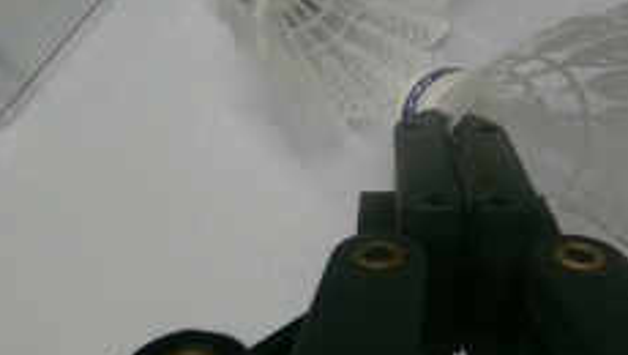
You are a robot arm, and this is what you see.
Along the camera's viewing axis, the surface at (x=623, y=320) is 0.059 m out.
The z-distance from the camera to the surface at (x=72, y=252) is 0.231 m.
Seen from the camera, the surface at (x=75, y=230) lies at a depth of 0.235 m.
